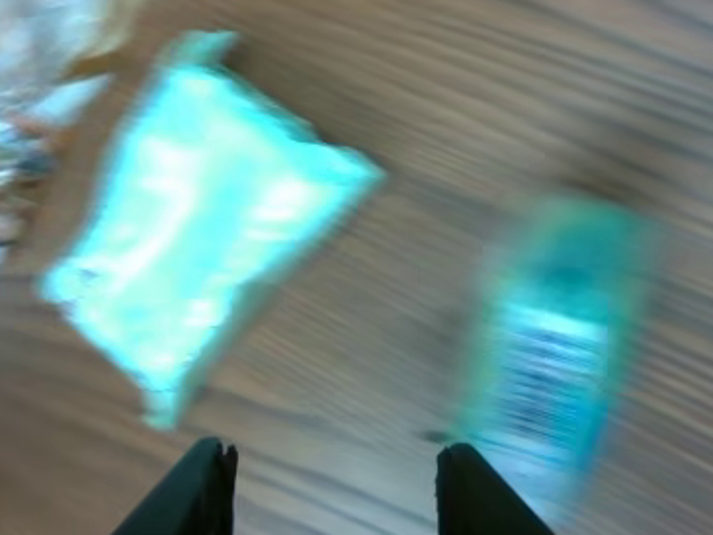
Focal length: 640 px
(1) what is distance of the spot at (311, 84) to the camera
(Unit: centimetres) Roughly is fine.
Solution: 21
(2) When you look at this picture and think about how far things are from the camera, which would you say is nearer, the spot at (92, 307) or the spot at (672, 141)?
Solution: spot at (672, 141)
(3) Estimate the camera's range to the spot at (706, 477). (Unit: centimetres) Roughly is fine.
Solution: 18
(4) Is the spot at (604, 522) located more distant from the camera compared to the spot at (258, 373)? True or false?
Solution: False
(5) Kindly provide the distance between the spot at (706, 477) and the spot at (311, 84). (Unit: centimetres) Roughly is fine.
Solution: 17
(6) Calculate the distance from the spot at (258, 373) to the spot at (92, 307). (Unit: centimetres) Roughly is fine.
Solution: 7
